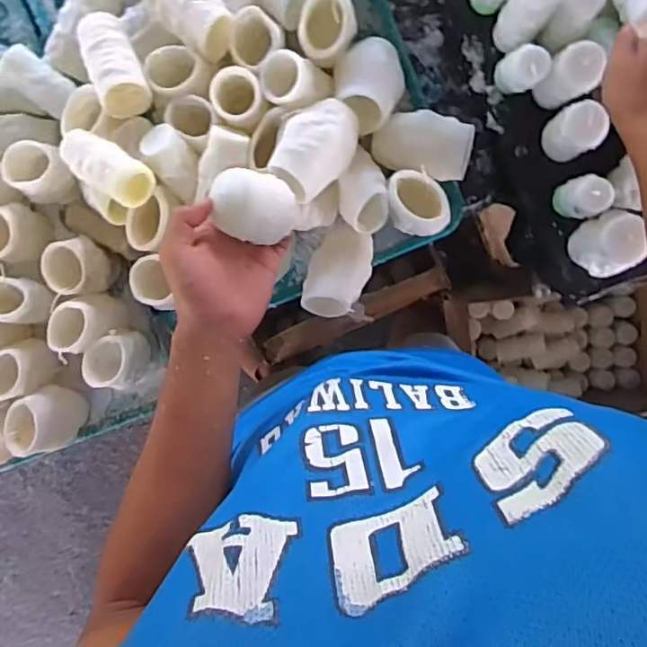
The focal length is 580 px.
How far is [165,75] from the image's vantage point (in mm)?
678

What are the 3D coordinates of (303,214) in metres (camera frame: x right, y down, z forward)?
(-0.024, -0.132, 0.698)

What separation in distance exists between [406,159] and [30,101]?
18.80 inches

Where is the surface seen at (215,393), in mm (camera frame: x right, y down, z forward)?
(-89, 57, 472)

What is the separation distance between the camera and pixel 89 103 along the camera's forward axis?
714 millimetres

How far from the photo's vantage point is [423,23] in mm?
730

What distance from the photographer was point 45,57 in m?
0.724

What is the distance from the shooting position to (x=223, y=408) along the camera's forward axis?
477mm

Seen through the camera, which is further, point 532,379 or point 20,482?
point 20,482

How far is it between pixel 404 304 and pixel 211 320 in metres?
0.839

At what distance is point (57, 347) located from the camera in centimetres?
72.1

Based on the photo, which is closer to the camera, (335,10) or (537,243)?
(335,10)

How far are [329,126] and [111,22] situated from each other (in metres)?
0.286

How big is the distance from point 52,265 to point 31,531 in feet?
3.982

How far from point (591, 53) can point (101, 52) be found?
0.529 meters

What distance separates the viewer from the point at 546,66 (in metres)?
0.591

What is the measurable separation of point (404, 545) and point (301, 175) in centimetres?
43.2

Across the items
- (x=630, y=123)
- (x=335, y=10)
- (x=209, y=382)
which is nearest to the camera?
(x=209, y=382)

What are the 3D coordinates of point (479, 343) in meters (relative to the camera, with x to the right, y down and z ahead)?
(0.363, 0.047, 1.343)

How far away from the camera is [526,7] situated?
1.937 ft

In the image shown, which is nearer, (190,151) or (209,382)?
(209,382)

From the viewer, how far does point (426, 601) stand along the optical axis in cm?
27.9

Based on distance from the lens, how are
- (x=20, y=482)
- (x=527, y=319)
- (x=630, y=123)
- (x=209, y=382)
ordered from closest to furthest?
(x=209, y=382)
(x=630, y=123)
(x=527, y=319)
(x=20, y=482)
